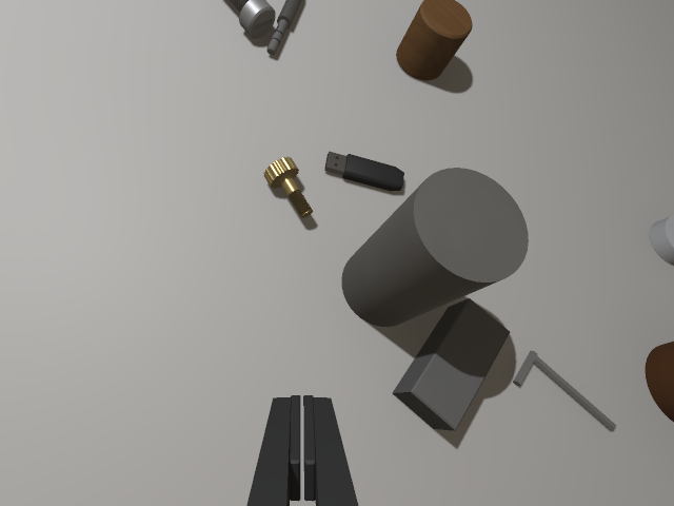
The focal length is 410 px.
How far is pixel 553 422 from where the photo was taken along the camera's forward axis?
241 mm

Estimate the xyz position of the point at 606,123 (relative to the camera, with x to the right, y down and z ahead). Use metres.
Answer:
(0.211, -0.102, 0.349)

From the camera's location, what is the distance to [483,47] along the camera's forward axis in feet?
1.120

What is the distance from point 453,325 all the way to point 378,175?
0.325ft

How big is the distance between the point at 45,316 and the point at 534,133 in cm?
33.9

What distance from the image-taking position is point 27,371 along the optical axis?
171mm

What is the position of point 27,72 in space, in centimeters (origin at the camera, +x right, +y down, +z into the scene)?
(-18.1, -10.6, 22.0)

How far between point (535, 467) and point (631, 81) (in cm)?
33.4

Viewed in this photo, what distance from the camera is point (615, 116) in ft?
1.167

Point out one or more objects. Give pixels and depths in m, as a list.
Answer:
- plug [365,171]: 0.254 m
- box [452,365]: 0.210 m
- cylinder [436,249]: 0.152 m
- hex key [562,384]: 0.247 m
- bolt [284,178]: 0.230 m

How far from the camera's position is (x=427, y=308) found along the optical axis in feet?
0.623

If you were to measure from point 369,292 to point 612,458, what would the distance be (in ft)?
0.562

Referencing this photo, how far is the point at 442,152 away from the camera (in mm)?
289

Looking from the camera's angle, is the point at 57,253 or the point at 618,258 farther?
the point at 618,258

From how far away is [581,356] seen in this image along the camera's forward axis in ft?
0.861

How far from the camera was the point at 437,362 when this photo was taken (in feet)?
0.683

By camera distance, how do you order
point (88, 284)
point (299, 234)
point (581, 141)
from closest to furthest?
point (88, 284), point (299, 234), point (581, 141)
